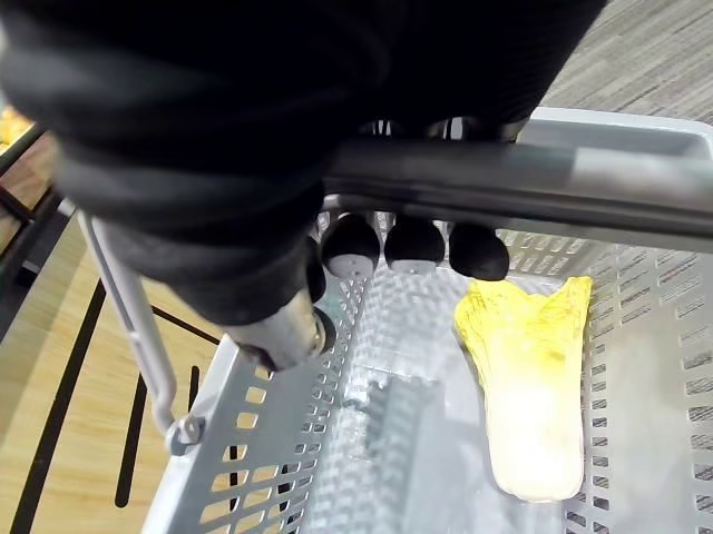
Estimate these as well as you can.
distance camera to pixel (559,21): 57 mm
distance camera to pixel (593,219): 78 mm
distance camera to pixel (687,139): 186 mm
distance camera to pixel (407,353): 336 mm
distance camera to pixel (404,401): 316 mm
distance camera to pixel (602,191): 73 mm
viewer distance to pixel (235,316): 73 mm
